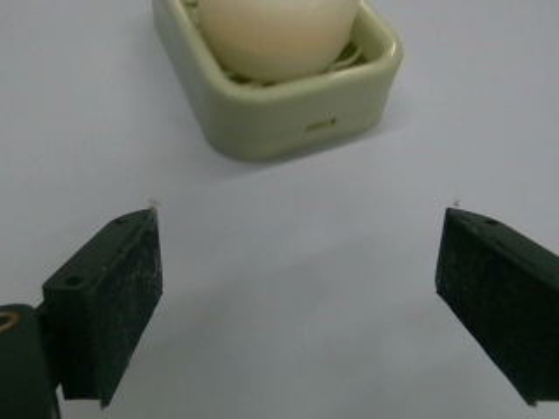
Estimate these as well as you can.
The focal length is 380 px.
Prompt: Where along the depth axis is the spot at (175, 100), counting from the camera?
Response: Approximately 0.171 metres.

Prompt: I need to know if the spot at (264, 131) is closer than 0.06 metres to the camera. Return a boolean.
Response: false

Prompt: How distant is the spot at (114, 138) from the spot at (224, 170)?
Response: The distance is about 0.049 metres.

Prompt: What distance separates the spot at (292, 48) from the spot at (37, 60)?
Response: The distance is about 0.128 metres.

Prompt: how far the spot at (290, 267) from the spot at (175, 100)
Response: approx 0.095 metres

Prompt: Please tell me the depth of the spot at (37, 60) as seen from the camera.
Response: Around 0.176 metres.

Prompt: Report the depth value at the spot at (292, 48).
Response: Depth: 0.142 metres.

